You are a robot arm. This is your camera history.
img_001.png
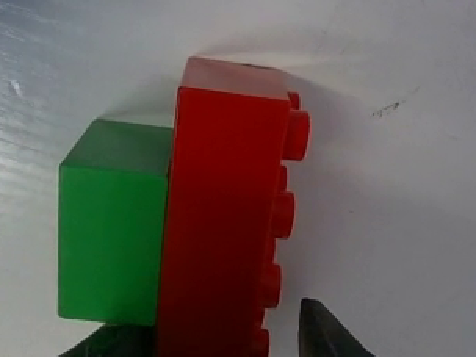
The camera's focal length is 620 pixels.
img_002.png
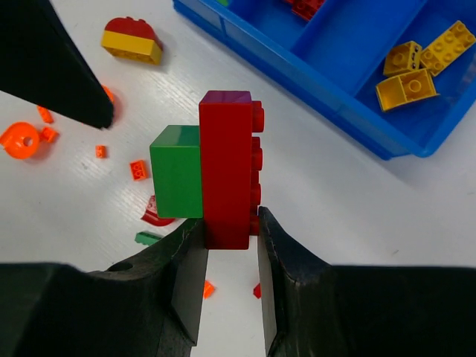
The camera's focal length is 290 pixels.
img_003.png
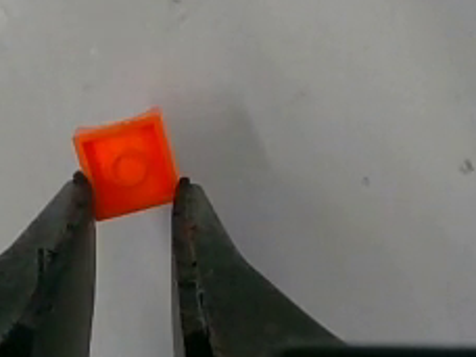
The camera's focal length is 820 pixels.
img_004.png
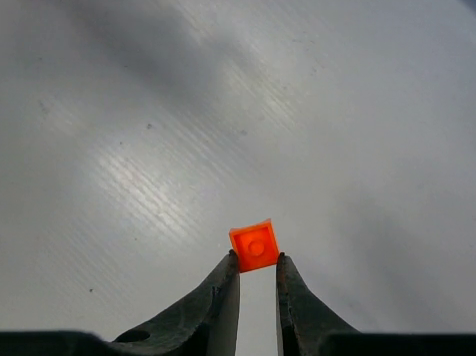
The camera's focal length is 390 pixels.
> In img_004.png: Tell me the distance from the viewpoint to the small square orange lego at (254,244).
148mm
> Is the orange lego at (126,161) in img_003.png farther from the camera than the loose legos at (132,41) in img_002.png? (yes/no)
No
